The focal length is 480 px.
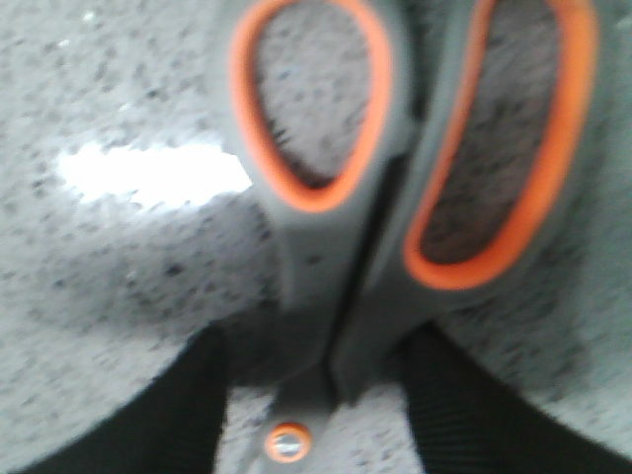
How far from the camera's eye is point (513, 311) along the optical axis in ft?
0.40

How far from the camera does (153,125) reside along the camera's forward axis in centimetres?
10.6

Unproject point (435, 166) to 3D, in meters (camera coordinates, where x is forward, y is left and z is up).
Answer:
(0.102, -0.025, 0.013)

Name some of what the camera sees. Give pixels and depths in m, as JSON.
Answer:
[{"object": "handles", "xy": [337, 267], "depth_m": 0.111}]

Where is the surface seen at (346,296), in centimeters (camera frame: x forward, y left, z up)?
(11.4, -0.6, -1.7)

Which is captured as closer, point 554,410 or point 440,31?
point 440,31

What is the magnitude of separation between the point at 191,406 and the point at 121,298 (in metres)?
0.05

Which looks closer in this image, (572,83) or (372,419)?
(572,83)

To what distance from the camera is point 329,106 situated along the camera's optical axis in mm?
107

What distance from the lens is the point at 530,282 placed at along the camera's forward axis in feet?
0.39

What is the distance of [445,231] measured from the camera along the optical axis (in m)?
0.11

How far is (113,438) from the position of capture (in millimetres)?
70

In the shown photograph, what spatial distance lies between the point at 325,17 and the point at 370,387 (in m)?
0.09

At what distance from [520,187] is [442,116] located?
0.087 feet

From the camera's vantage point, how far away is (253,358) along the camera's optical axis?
124 millimetres

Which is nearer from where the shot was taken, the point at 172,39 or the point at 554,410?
the point at 172,39

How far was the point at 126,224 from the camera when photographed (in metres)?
0.11

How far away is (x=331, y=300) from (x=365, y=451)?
4.8cm
